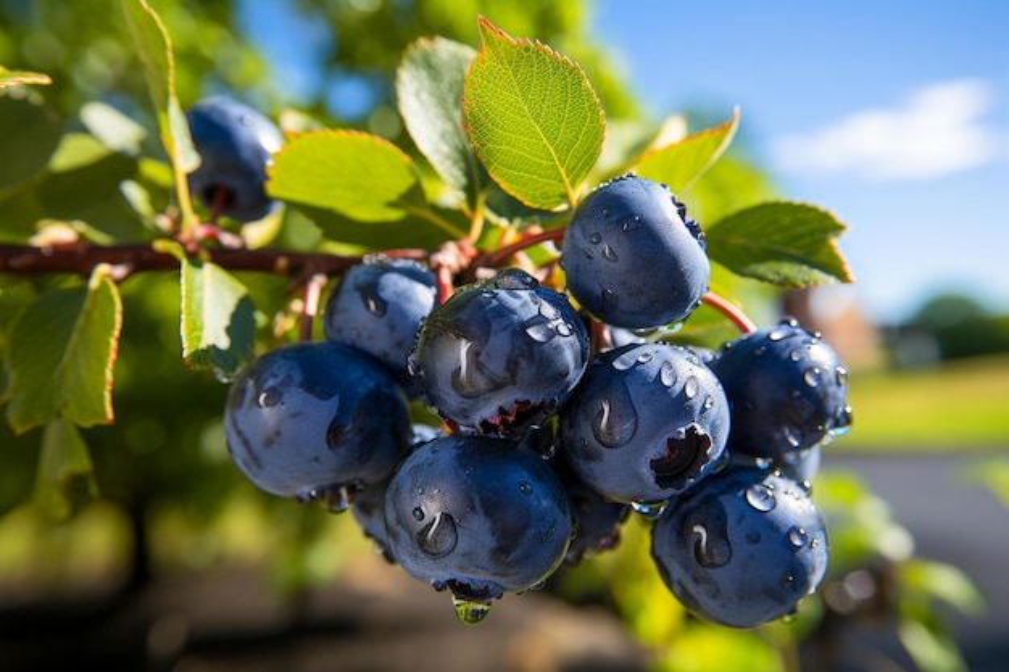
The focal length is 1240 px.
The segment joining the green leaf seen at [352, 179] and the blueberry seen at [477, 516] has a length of 1.5 in.
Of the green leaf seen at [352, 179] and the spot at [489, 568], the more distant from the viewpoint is the green leaf seen at [352, 179].
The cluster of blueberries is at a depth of 4.0 in.
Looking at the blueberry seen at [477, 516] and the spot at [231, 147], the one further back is the spot at [231, 147].
